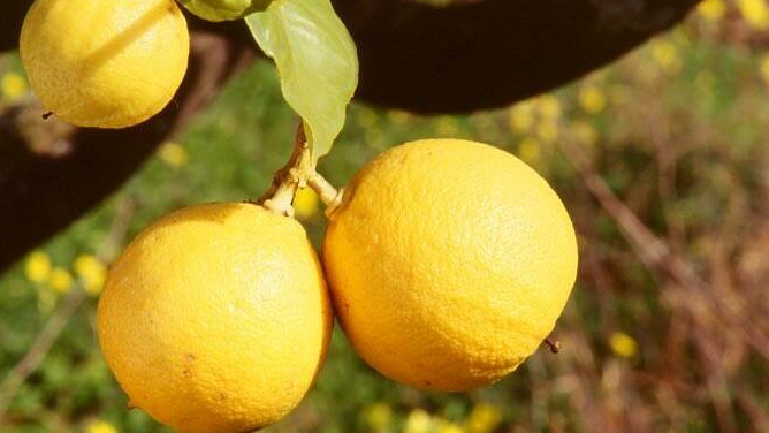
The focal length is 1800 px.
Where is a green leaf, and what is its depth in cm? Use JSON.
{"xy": [304, 42], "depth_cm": 52.1}
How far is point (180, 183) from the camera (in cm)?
172.9
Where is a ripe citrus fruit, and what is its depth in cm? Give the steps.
Position in the image: (449, 264)
Edges: (389, 377), (507, 153)
Size in pixels = √((507 - 389)² + (377 - 153)²) = 253 px
True size ≈ 7.8 cm
Depth = focal length · true size / size in pixels = 1800 · 7.8 / 253 = 55.5 cm
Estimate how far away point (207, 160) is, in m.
1.787
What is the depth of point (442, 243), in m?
0.552
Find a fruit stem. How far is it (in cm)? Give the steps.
Position in the image: (298, 180)
Edges: (280, 213), (304, 126)
Size in pixels = √((304 - 280)² + (213 - 126)²) = 90 px
True size ≈ 2.9 cm
Depth = focal length · true size / size in pixels = 1800 · 2.9 / 90 = 58.0 cm
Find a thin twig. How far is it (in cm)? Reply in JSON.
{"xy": [688, 276], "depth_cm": 134.5}
